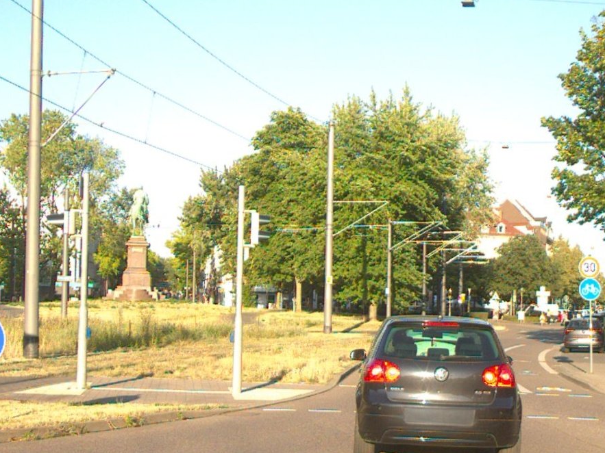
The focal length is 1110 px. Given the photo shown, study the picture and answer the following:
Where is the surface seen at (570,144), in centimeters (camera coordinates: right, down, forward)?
(977, -286, 4023)

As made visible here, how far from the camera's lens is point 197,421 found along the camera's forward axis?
14.4 meters

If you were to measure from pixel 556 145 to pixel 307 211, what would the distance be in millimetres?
36900

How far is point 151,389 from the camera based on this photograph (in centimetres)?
1921

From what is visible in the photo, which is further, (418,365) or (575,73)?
(575,73)

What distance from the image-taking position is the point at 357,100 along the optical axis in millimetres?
78981

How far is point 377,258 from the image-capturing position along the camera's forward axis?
79.5m

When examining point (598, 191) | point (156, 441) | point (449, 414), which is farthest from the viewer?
point (598, 191)

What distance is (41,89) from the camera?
28790mm

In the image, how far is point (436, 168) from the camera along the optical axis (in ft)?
255

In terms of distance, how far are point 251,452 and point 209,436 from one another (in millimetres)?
1480

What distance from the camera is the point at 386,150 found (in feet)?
258

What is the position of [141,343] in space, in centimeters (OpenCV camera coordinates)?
(-534, 370, 3676)

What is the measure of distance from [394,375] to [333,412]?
18.8 feet

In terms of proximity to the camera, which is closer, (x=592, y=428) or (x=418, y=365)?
(x=418, y=365)

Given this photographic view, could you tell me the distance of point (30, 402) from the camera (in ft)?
51.5

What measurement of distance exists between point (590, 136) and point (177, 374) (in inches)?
906

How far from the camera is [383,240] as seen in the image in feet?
256

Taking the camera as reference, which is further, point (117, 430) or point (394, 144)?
point (394, 144)

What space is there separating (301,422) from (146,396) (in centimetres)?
394

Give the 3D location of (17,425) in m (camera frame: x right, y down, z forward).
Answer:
(-3.23, 2.16, 12.56)

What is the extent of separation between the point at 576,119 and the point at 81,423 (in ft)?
114

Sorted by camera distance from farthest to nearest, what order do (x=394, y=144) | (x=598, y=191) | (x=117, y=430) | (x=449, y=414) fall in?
(x=394, y=144) > (x=598, y=191) > (x=117, y=430) > (x=449, y=414)
